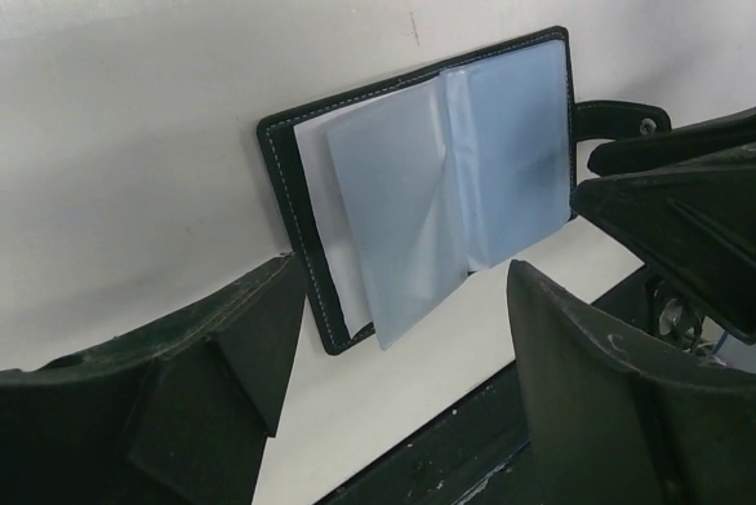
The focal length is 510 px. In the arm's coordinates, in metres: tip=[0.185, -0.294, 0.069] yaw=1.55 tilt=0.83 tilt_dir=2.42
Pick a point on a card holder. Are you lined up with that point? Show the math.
Card holder: pixel (417, 178)
Spot straight below the gripper: (327, 220)
Gap right in the picture ≈ 0.040 m
Gap up in the picture ≈ 0.012 m
Picture right, in the arm's axes = (cos(yaw), sin(yaw)) = (cos(1.55), sin(1.55)) = (0.021, 1.000)
Picture up, in the arm's axes = (-sin(yaw), cos(yaw)) = (-1.000, 0.021)
Move = gap right × picture right + gap up × picture up = 0.040 × (0.021, 1.000) + 0.012 × (-1.000, 0.021) = (-0.011, 0.040) m
Target = tip + move = (0.185, -0.294) + (-0.011, 0.040) = (0.174, -0.254) m
Length of the move = √((-0.011)² + 0.040²) = 0.041 m
Lined up (within 0.02 m)? 0.041 ≥ 0.02, so no
